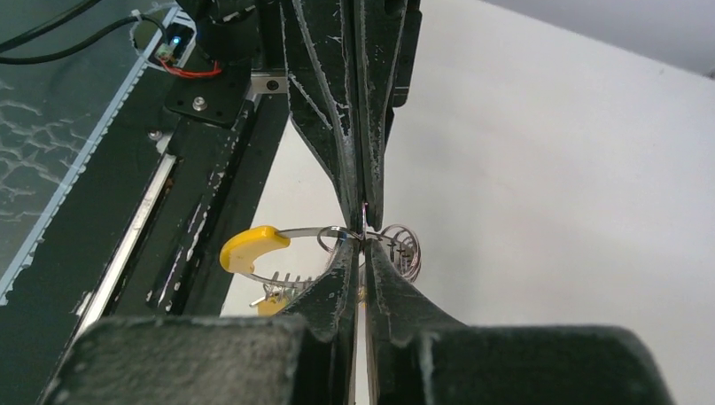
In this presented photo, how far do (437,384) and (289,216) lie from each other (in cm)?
35.1

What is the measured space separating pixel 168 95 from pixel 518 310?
41.8 cm

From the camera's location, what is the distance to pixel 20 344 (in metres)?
0.288

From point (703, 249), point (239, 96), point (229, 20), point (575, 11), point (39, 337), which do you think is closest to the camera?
point (39, 337)

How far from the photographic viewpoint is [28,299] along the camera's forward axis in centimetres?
30.1

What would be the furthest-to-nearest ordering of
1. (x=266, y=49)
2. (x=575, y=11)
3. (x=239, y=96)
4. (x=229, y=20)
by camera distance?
1. (x=575, y=11)
2. (x=239, y=96)
3. (x=229, y=20)
4. (x=266, y=49)

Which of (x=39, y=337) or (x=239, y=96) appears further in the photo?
(x=239, y=96)

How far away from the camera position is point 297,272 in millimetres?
353

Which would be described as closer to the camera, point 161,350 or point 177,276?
point 161,350

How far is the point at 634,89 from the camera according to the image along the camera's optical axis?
0.555 m

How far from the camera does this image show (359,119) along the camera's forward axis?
13.9cm

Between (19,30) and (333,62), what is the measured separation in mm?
440

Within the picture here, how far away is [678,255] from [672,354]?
0.122 metres

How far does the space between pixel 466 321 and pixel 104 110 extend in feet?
1.341

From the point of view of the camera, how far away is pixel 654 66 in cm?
58.6

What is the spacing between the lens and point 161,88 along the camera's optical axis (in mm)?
397

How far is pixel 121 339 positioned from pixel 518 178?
46.6cm

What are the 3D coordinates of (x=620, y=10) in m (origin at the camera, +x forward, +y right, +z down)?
(0.602, 0.427, -0.312)

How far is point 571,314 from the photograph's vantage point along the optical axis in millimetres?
387

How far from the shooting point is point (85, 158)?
354 mm

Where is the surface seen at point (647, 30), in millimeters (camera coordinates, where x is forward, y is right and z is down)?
(622, 487, -289)

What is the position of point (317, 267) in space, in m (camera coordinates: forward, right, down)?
(0.359, -0.037, 0.061)

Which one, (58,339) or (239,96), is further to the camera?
(239,96)
